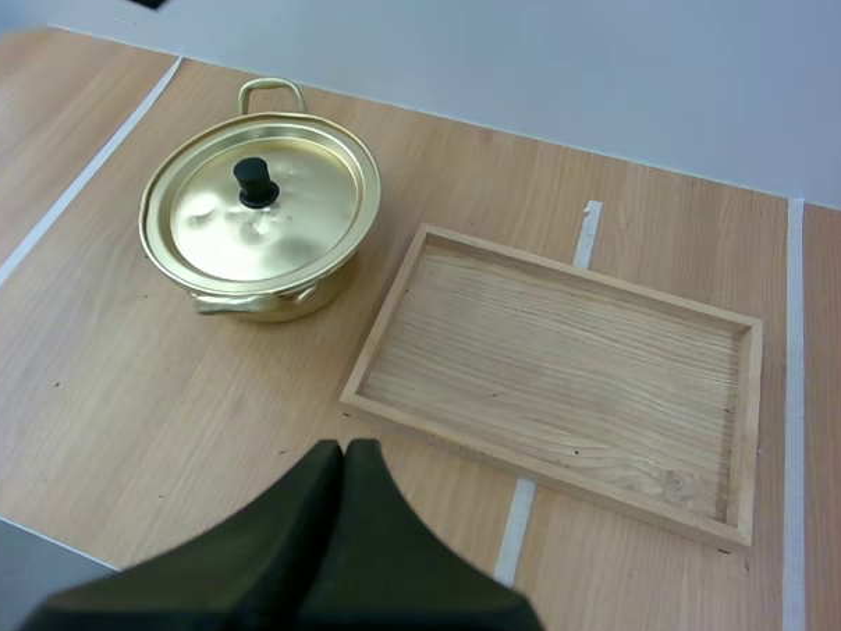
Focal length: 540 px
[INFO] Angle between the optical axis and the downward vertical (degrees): 29
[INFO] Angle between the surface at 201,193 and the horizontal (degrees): 12
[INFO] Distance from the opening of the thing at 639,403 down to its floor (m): 0.016
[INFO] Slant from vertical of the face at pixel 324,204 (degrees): 81
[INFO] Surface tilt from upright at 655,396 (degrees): 90
